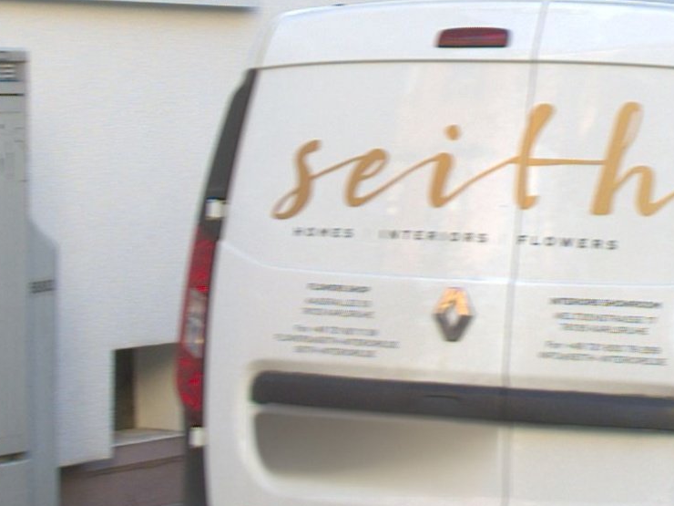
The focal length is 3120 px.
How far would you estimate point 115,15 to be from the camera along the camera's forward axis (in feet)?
33.9

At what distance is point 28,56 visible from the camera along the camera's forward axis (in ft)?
32.5

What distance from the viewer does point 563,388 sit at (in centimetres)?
663

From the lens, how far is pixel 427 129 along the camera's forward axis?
6872 millimetres

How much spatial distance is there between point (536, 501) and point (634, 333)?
42 centimetres

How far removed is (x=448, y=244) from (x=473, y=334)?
21 centimetres

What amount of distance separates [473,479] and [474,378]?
8.5 inches

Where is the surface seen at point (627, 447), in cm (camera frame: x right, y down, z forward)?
(62, 41, 665)

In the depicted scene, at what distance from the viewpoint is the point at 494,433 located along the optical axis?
666 centimetres

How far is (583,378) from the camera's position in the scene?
21.7 ft

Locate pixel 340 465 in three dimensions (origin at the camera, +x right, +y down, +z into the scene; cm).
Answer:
(1, 47, 692)

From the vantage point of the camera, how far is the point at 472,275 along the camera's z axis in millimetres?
6766

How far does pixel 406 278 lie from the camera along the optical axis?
689cm

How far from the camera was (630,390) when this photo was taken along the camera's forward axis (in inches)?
259

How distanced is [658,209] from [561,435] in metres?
0.52

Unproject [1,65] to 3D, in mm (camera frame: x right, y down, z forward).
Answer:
(-973, -539, 9050)

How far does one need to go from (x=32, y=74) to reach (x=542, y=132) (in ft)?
8.98
